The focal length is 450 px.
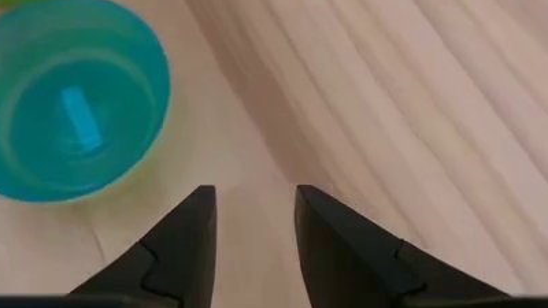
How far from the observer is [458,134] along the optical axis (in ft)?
0.967

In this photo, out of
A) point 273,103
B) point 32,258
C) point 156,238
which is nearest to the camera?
point 156,238

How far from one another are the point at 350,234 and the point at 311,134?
0.203 meters

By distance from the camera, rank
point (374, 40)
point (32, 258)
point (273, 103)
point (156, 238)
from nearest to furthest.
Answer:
point (156, 238)
point (32, 258)
point (273, 103)
point (374, 40)

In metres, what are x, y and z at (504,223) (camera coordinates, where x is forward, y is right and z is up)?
(0.279, 0.133, -0.040)

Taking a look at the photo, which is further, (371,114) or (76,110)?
(371,114)

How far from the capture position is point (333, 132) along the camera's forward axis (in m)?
0.285

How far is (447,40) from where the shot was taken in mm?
318

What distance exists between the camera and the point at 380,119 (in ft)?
0.956

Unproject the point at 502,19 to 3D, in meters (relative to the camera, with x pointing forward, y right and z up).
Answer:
(0.329, 0.160, 0.096)

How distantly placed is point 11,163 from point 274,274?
0.161 metres

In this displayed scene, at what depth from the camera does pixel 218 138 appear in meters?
0.274

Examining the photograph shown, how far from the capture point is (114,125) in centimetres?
25.9

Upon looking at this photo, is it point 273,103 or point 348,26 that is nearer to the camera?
point 273,103

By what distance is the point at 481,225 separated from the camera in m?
0.277

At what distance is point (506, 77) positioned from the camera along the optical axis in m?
0.313

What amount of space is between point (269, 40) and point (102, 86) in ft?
0.379

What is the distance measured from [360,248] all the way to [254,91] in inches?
8.66

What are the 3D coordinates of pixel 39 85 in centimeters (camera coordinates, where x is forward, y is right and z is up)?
(25.9, -14.6, 4.2)

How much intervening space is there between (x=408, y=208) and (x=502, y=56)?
132 mm

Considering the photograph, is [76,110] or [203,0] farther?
[203,0]

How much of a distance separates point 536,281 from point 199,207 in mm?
248

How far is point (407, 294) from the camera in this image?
0.063 meters
